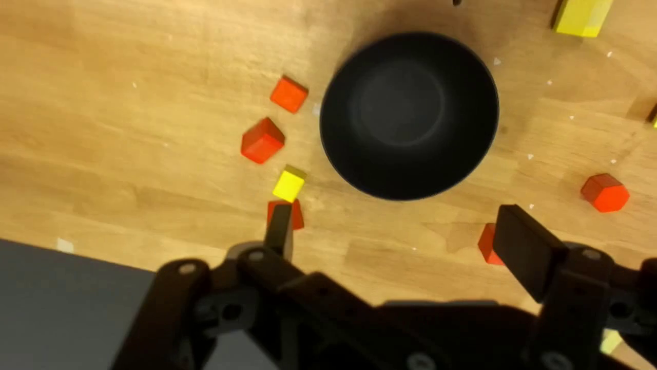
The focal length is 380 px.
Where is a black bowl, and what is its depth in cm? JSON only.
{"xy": [411, 103], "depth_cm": 41.5}
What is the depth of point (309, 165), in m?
0.463
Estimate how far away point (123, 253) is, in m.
0.548
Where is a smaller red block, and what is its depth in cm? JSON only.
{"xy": [300, 224], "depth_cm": 48.5}
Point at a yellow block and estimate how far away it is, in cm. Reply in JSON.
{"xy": [293, 176], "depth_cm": 44.9}
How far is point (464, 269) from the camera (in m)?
0.520
